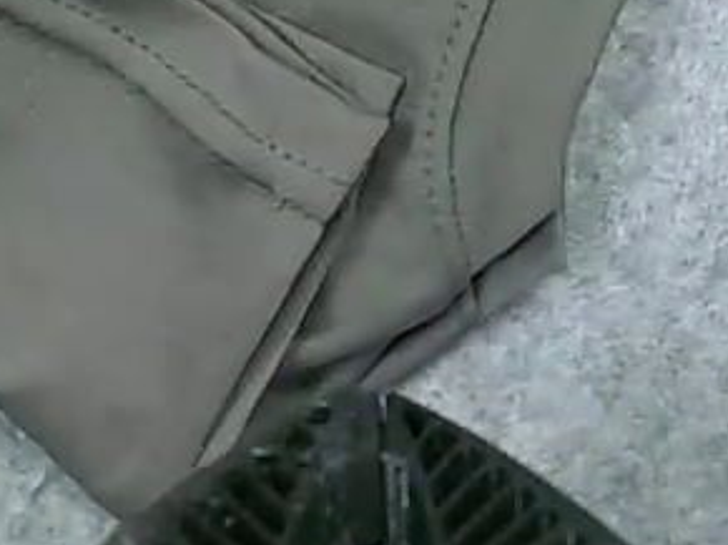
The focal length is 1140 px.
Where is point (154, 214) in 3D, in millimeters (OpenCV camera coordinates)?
(-40, -11, 220)

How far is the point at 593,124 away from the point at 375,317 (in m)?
0.059

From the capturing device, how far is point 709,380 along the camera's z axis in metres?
0.237

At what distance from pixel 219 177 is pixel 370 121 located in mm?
31

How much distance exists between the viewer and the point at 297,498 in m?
0.116

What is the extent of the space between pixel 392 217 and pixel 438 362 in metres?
0.032

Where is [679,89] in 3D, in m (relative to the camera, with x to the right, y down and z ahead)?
(0.064, -0.037, 0.228)

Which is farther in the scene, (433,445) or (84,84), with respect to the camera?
(84,84)

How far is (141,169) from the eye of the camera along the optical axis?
0.219m

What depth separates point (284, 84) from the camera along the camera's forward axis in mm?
218

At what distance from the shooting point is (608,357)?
23.5cm

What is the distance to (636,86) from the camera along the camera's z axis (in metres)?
0.227

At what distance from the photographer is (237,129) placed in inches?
8.61

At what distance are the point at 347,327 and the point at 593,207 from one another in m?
0.056

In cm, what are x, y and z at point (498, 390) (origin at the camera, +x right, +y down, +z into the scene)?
(2.8, 2.4, 23.4)

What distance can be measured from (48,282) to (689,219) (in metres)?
0.127

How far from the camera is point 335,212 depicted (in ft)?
0.732

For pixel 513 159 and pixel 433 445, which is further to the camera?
pixel 513 159

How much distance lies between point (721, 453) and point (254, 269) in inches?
4.20

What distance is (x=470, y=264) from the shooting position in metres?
0.228

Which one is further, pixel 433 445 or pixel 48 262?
pixel 48 262
